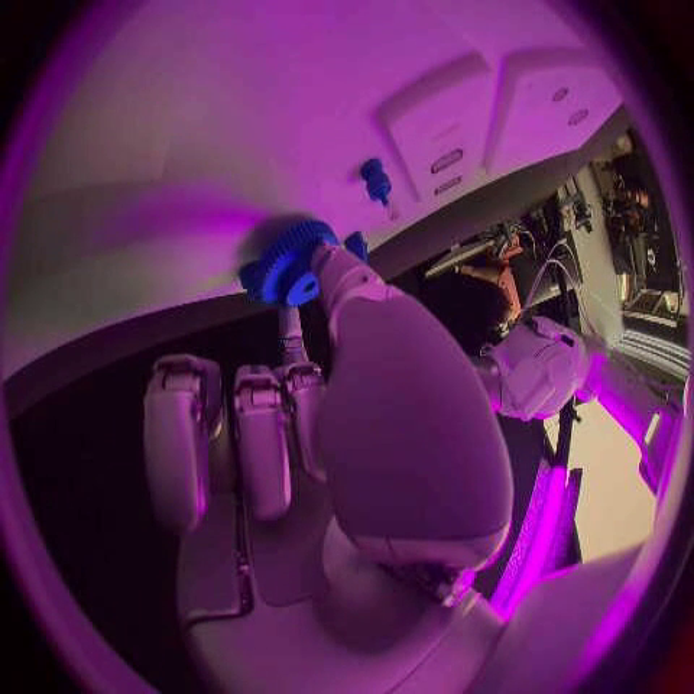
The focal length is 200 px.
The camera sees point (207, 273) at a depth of 0.114 m.
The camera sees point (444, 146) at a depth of 0.080 m.
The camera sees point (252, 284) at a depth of 0.132 m.
